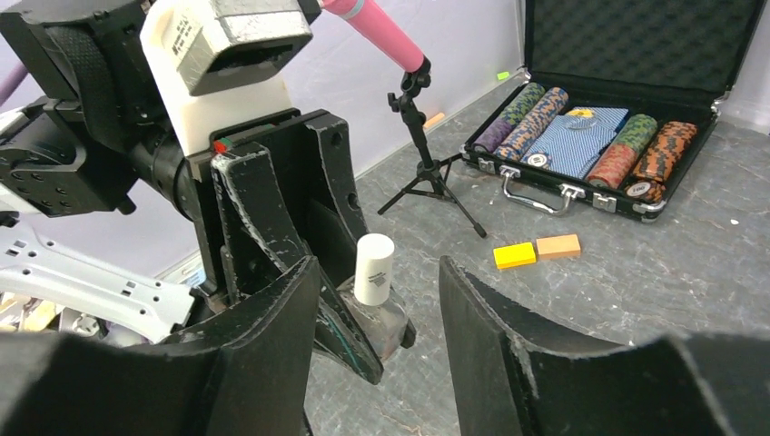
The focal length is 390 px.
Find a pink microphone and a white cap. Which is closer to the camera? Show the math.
Pink microphone: pixel (402, 54), depth ~ 46.7 cm
White cap: pixel (375, 244), depth ~ 16.5 cm
Comparison: 16.5 < 46.7
Closer to the camera: white cap
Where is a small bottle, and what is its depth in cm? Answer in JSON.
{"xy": [375, 303], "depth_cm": 17.8}
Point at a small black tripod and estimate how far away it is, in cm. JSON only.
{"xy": [415, 81], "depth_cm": 49.9}
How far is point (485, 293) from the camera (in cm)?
10.3
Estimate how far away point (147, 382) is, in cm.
4.5
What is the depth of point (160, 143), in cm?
21.7
